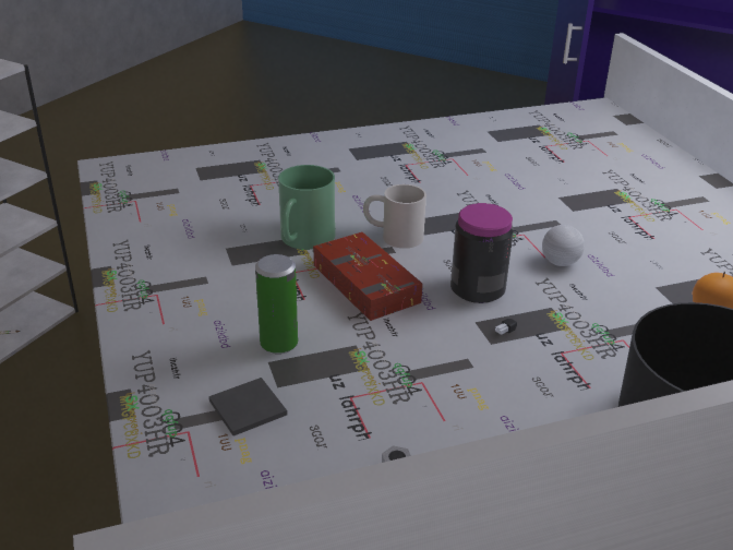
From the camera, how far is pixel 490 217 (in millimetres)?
1248

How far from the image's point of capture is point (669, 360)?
115.0cm

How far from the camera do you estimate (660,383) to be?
3.213ft

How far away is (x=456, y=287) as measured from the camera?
4.256 feet

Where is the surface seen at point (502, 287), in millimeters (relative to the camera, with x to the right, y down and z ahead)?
(204, 19, 1290)

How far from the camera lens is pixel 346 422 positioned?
1.07m

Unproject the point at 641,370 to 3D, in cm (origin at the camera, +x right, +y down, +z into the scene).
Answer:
(32.3, 11.2, 100.6)

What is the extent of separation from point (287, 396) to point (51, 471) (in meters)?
0.92

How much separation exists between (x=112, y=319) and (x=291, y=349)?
274 mm

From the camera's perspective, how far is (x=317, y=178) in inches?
56.64

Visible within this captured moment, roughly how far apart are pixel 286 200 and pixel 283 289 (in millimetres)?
290

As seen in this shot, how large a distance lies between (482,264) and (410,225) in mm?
191

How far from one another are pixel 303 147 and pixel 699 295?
0.84 metres

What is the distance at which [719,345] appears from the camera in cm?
112.4

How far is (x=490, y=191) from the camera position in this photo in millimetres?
1598

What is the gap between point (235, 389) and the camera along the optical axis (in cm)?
111.2

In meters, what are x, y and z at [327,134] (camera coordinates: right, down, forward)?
(-0.081, -0.293, 1.798)

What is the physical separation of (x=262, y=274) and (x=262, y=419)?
187mm
